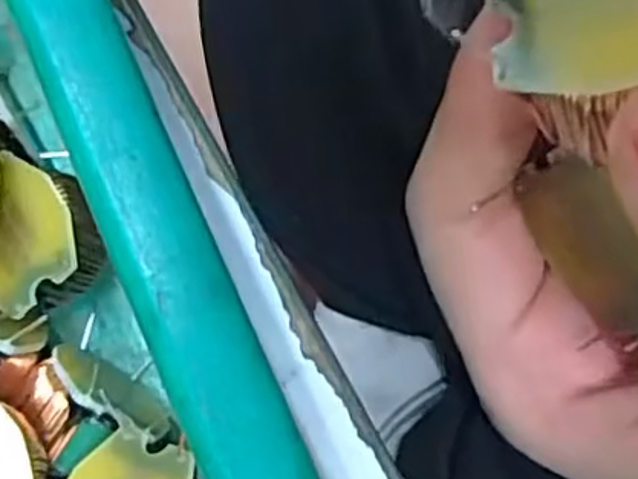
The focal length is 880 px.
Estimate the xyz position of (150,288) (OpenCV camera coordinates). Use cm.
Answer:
(-2.2, 0.6, 11.4)

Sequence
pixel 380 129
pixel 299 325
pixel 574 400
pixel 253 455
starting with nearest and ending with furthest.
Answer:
pixel 253 455
pixel 574 400
pixel 299 325
pixel 380 129

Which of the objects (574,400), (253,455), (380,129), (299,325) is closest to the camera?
(253,455)

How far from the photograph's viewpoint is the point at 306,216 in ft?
1.420

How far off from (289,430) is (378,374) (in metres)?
0.354

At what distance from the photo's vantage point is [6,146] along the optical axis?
17.2cm

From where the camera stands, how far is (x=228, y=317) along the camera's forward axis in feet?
0.377

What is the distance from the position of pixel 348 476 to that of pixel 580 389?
6.3 centimetres

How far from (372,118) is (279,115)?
0.045 metres

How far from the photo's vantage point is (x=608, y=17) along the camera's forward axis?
0.328ft

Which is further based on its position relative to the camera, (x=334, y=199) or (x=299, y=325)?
(x=334, y=199)

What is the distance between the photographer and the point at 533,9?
10.4cm

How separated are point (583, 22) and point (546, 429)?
0.229 ft

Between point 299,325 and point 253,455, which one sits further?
point 299,325

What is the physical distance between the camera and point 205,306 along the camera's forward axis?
0.115 metres

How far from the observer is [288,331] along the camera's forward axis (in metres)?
0.193

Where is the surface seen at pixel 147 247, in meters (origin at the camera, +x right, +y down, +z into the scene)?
(-0.023, 0.001, 0.116)

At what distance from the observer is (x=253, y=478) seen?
0.357ft

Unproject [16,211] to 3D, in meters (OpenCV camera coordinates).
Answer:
(-0.060, -0.005, 0.169)

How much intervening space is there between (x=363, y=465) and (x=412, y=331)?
0.280 meters

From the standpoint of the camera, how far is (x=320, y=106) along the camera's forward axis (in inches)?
16.93

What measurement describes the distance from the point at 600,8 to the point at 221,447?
6.7 centimetres
